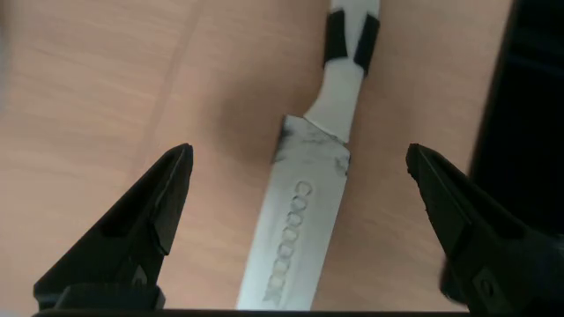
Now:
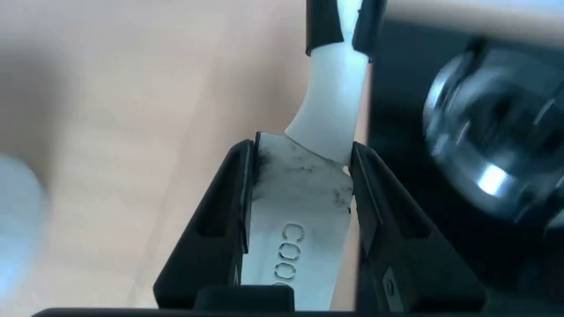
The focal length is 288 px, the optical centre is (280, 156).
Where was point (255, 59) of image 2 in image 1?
out of view
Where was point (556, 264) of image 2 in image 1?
out of view
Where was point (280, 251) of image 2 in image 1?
moved
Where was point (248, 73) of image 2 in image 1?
out of view
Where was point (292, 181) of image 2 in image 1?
moved
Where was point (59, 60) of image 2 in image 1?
out of view
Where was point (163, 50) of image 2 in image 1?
out of view
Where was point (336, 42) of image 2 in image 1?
moved
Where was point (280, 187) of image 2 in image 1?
moved
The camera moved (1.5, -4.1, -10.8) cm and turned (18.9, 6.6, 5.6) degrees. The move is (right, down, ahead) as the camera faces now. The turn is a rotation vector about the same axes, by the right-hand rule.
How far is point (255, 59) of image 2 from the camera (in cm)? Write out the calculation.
Match in image 1: out of view, so can't triangulate
Depth by eye ≈ 38.0 cm
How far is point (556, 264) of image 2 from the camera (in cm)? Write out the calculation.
Match in image 1: out of view, so can't triangulate
Depth by eye ≈ 29.0 cm
